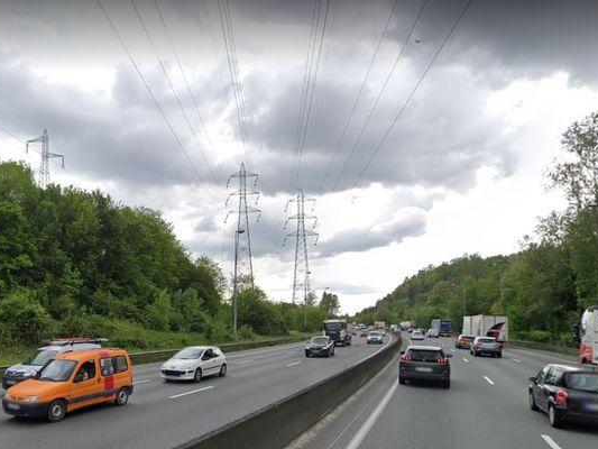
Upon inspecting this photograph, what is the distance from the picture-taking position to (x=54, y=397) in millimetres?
12219

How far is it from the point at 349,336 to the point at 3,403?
5350 cm

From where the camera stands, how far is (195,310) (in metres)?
59.9

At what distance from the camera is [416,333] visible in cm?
7459

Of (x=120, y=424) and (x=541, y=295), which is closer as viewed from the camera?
(x=120, y=424)

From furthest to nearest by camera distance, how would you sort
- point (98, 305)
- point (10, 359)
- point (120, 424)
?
1. point (98, 305)
2. point (10, 359)
3. point (120, 424)

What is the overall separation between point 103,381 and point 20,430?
9.79 ft

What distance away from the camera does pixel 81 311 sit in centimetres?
4124

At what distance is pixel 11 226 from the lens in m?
43.1

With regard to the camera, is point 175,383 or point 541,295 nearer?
point 175,383

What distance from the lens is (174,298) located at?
208ft

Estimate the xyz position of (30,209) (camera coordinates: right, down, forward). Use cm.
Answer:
(-2530, -143, 4934)

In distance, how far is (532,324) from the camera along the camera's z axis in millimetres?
74137

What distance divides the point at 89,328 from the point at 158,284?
3450 centimetres

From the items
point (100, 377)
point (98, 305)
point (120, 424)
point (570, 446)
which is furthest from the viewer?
point (98, 305)

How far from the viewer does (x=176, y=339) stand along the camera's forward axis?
47.4 meters

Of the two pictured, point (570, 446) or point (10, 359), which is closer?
point (570, 446)

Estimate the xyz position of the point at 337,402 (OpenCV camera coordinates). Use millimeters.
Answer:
(984, 4604, 13750)

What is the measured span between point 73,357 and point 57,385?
1.12m

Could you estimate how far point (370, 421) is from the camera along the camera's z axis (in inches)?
458

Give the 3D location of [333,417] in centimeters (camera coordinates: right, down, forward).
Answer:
(79, 440, 1214)

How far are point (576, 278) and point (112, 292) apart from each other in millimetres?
49622

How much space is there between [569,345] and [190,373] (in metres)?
42.0
